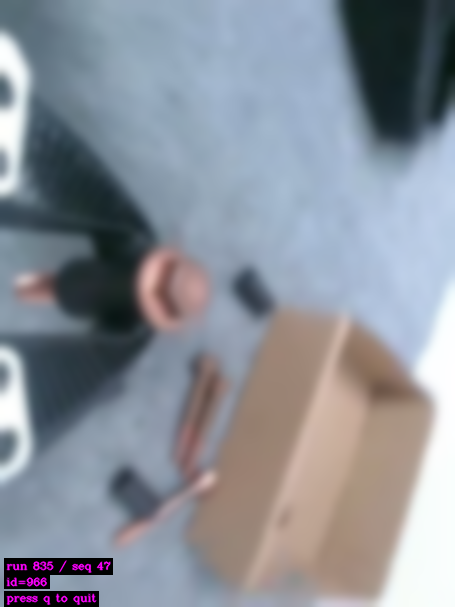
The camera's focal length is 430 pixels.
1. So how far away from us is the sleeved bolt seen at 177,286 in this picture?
Around 10.9 cm.
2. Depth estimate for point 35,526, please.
Around 23.1 cm.
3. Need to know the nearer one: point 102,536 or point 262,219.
Point 102,536.
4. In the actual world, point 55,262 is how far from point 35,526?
Around 14.3 cm.
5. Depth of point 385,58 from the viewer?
Around 11.3 cm.
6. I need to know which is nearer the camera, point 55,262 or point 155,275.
Point 155,275.
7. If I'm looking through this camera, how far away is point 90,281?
Around 12.2 cm.
